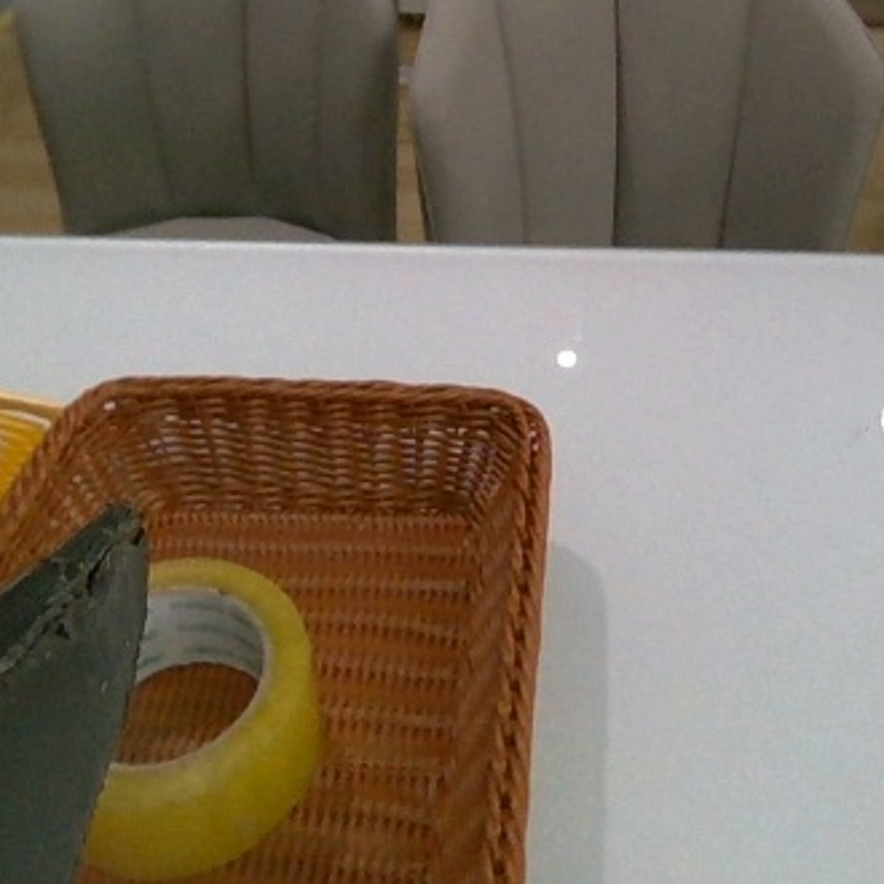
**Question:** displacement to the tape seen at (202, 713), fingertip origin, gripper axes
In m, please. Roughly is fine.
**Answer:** Move the gripper 0.14 meters left, 0.31 meters down and 0.23 meters forward.

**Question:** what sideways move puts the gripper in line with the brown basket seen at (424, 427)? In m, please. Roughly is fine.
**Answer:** 0.05 meters left to line up with the brown basket seen at (424, 427).

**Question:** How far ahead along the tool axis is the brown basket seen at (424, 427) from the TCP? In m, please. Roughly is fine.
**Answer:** Roughly 0.36 meters ahead of the tips.

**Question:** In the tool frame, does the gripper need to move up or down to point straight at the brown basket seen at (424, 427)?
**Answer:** In the end effector's frame, the vertical direction toward the brown basket seen at (424, 427) is down.

